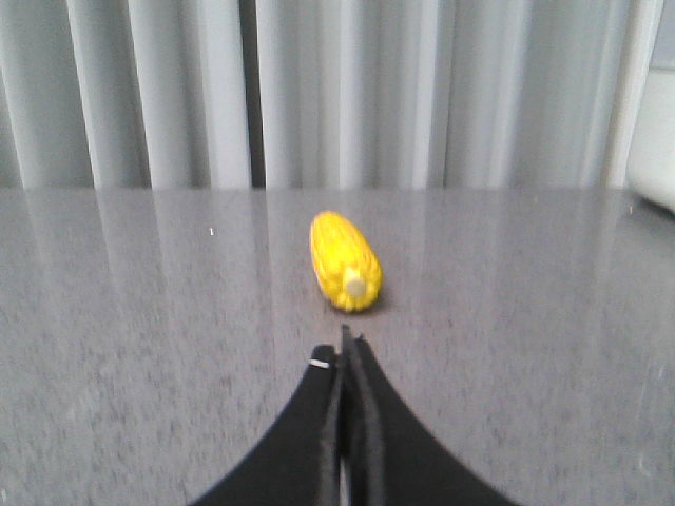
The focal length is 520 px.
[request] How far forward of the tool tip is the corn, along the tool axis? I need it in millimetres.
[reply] 266
